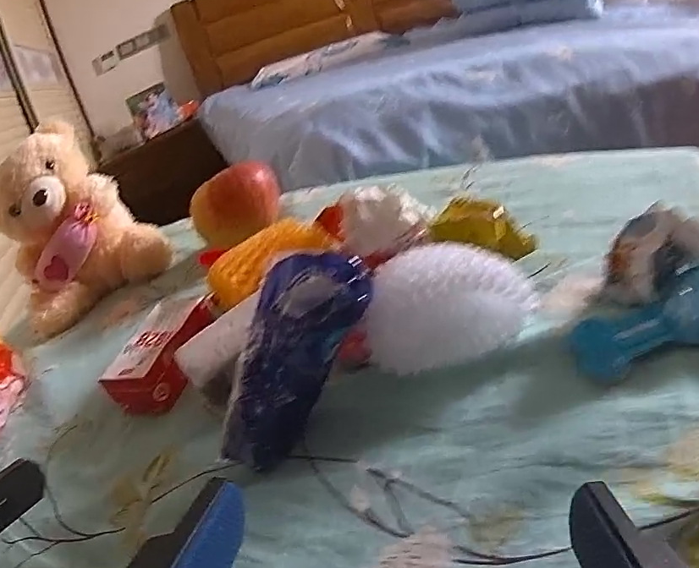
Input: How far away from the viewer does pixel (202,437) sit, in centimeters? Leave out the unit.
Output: 27.2
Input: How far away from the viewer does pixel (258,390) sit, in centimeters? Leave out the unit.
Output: 21.5
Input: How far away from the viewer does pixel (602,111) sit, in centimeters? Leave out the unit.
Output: 67.9
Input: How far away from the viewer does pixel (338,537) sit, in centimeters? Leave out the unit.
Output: 18.7
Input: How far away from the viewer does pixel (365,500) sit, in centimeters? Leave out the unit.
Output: 19.9
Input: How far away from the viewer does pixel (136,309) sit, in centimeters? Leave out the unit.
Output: 47.6
